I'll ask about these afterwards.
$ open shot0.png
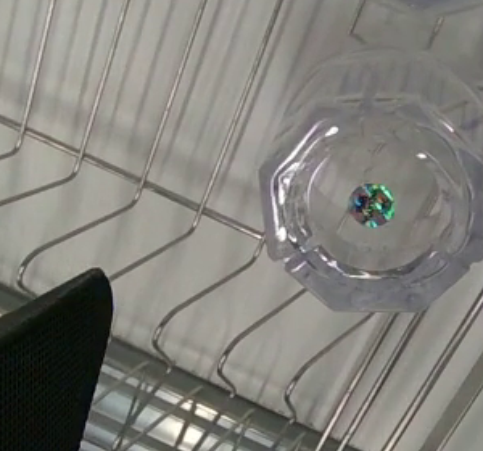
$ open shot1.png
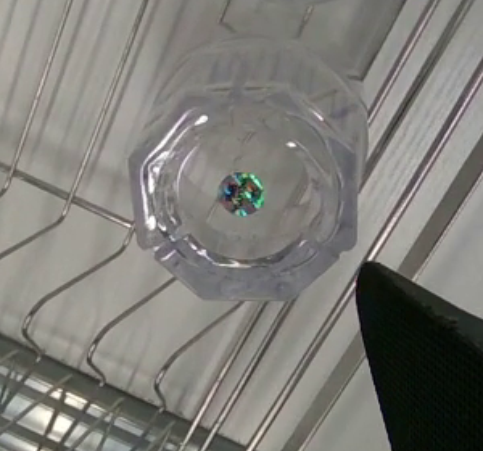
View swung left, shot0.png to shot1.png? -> no
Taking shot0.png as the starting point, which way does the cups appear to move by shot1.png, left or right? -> left
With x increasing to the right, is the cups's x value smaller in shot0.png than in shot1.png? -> no
